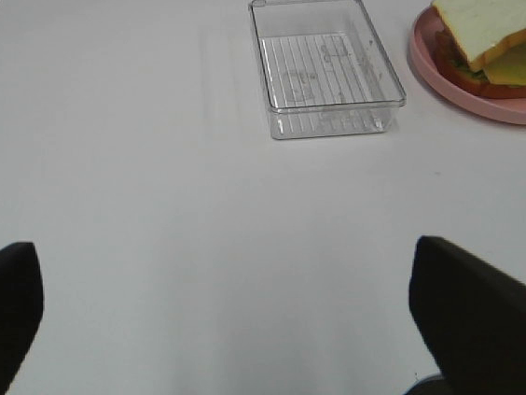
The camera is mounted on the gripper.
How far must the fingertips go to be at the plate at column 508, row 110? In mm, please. 444 millimeters
